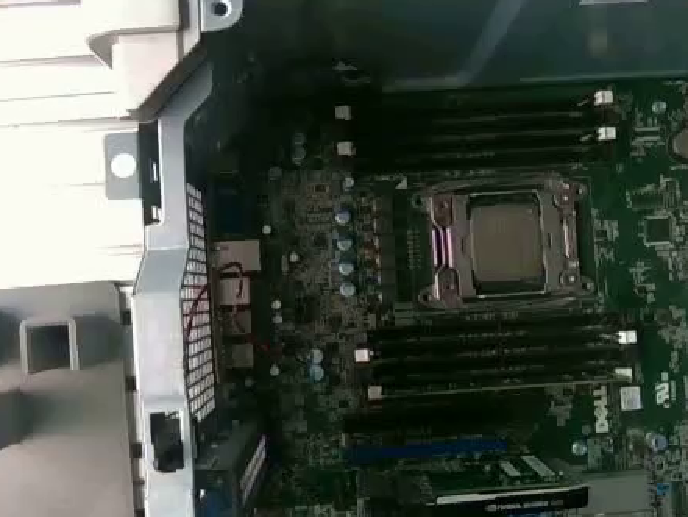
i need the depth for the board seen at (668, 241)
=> roughly 0.359 meters
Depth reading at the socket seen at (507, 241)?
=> roughly 0.351 meters
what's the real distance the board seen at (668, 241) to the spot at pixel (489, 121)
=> roughly 0.127 meters
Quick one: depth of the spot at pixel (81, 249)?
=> roughly 0.376 meters
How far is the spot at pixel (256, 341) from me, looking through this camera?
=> roughly 0.349 meters
